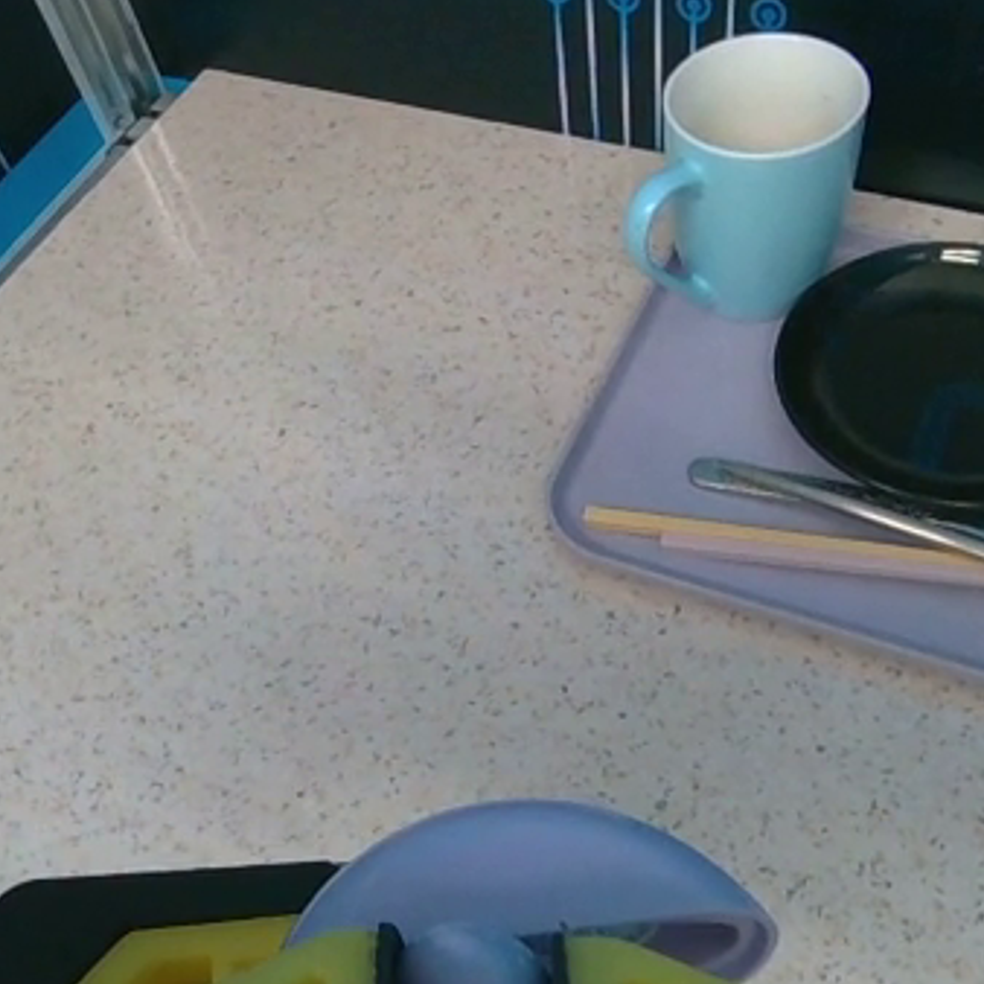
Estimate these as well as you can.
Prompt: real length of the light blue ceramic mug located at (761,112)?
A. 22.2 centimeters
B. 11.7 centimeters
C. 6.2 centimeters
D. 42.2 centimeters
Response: B.

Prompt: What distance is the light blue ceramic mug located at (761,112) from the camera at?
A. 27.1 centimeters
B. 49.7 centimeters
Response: B.

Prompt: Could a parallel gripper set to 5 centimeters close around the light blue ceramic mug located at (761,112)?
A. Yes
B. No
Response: B.

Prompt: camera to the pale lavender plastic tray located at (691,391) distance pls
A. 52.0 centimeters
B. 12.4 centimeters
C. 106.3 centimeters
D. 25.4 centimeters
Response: A.

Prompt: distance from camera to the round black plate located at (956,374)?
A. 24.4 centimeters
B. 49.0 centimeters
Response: B.

